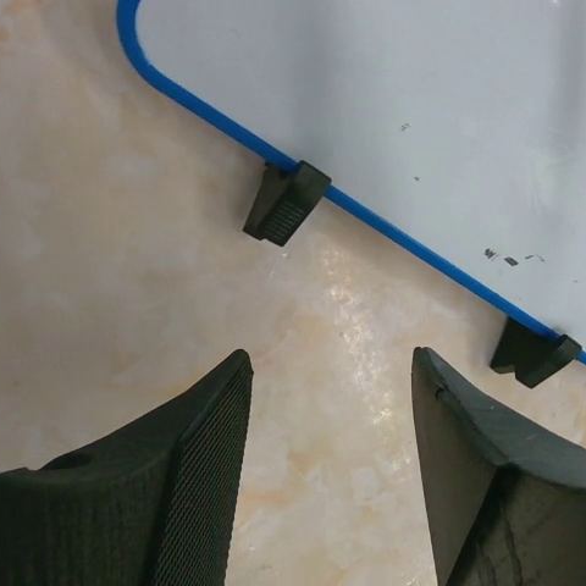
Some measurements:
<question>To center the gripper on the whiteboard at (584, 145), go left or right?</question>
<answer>Right, that's it.</answer>
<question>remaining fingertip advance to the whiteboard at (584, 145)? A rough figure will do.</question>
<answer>That'd be 0.07 m.</answer>
